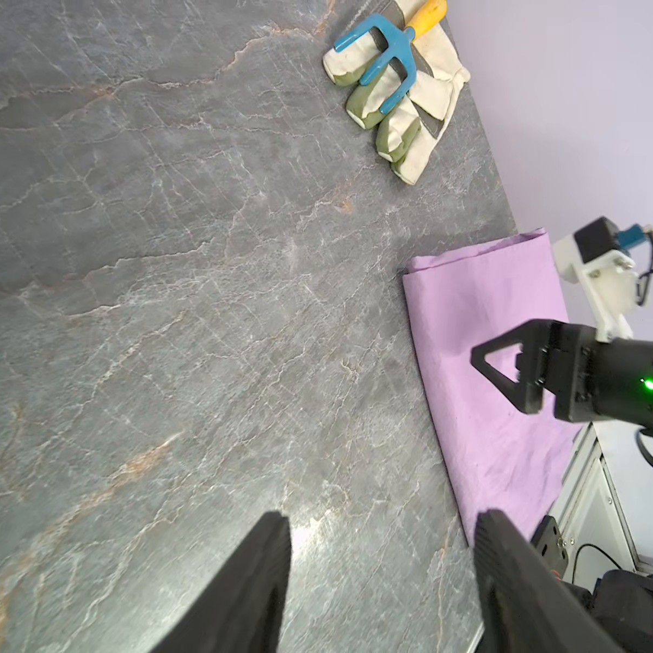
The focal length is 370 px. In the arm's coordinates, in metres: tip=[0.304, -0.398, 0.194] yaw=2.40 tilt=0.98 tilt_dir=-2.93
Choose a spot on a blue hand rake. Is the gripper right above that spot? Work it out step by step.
Blue hand rake: pixel (396, 47)
Spot straight below the gripper: (376, 529)
Error right in the image ≈ 0.144 m
Error up in the image ≈ 0.392 m
Image right, in the arm's axes = (cos(yaw), sin(yaw)) = (cos(2.40), sin(2.40)) = (-0.737, 0.675)
Image up, in the arm's axes = (-sin(yaw), cos(yaw)) = (-0.675, -0.737)
Move = error right × image right + error up × image up = 0.144 × (-0.737, 0.675) + 0.392 × (-0.675, -0.737) = (-0.371, -0.192) m
Target = tip + move = (0.304, -0.398) + (-0.371, -0.192) = (-0.067, -0.590) m
Distance to move = √((-0.371)² + (-0.192)²) = 0.418 m
Lined up (within 0.02 m)? 0.418 ≥ 0.02, so no
